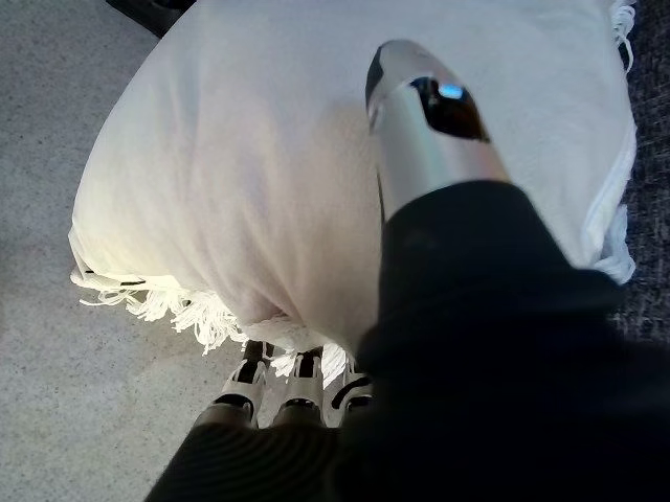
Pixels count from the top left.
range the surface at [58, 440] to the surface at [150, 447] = 6.8 centimeters.
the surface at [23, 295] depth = 25.7 centimeters.
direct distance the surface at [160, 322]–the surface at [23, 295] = 10.3 centimeters.
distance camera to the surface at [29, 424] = 24.7 centimeters.
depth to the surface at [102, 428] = 26.8 centimeters.
